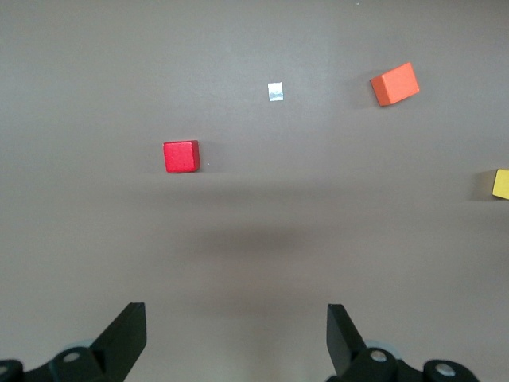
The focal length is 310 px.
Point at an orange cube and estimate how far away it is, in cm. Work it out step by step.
Location: (394, 83)
Edges: (389, 71), (402, 100)
Size in the image = sqrt((402 - 389)^2 + (100 - 71)^2) = 32 px
Actual size: about 5.0 cm
Depth = focal length * actual size / size in the image = 310 * 5.0 / 32 = 48.4 cm
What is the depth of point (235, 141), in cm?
55.0
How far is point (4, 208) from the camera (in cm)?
57.4
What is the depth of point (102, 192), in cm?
56.8
